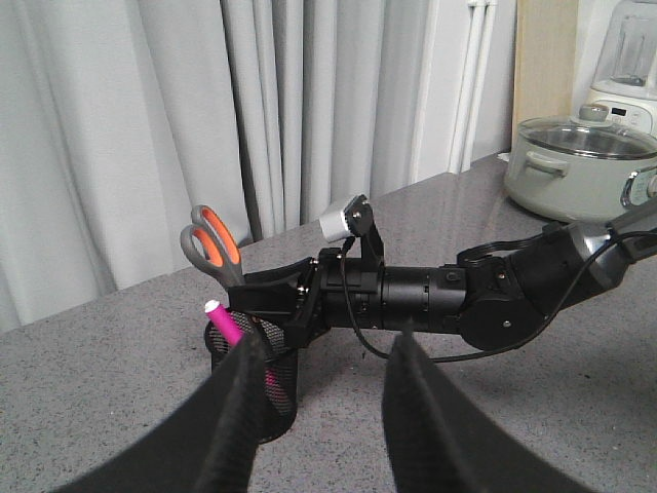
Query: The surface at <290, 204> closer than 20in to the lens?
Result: No
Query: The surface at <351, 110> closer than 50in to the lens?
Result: Yes
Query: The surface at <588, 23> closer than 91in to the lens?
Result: Yes
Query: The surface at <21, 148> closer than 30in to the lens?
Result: Yes
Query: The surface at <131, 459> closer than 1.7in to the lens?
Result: No
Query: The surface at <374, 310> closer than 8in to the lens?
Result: No
